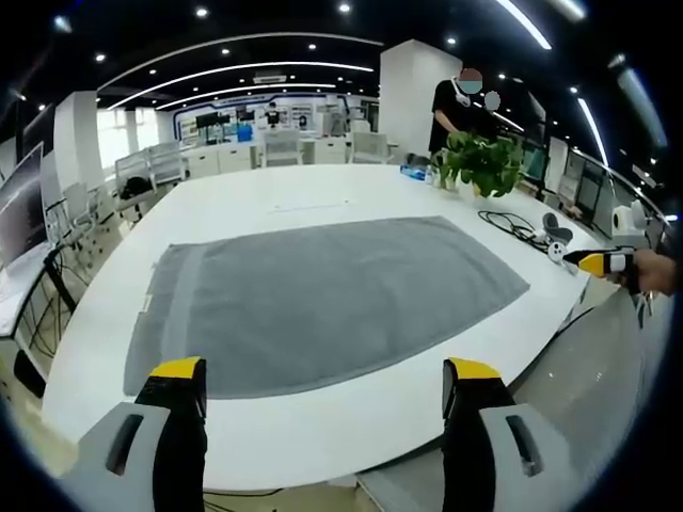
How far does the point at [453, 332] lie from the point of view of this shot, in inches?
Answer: about 11 inches
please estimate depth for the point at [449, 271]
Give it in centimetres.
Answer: about 39 centimetres
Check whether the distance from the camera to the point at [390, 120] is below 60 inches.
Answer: nope
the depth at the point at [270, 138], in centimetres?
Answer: about 252 centimetres
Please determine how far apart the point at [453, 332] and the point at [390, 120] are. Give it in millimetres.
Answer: about 3863 millimetres
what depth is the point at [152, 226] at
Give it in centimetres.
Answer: about 51 centimetres
